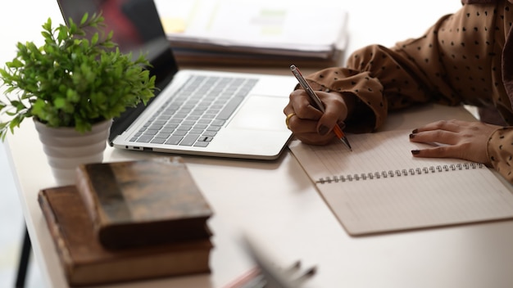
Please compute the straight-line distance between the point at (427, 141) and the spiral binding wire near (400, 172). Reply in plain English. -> The distance is about 0.11 metres.
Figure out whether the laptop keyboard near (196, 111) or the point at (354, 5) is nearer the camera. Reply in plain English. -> That would be the laptop keyboard near (196, 111).
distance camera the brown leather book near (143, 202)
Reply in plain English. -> The brown leather book near (143, 202) sits about 1.24 metres away.
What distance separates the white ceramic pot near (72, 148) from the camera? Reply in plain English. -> The white ceramic pot near (72, 148) sits about 1.37 metres away.
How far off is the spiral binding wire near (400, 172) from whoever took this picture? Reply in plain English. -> Maybe 1.46 metres.
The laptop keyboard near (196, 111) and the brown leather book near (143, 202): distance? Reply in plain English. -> Around 0.43 metres, point to point.
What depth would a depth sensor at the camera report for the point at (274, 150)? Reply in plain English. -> Depth: 1.51 metres.
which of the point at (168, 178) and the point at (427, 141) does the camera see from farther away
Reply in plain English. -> I'd go with the point at (427, 141).
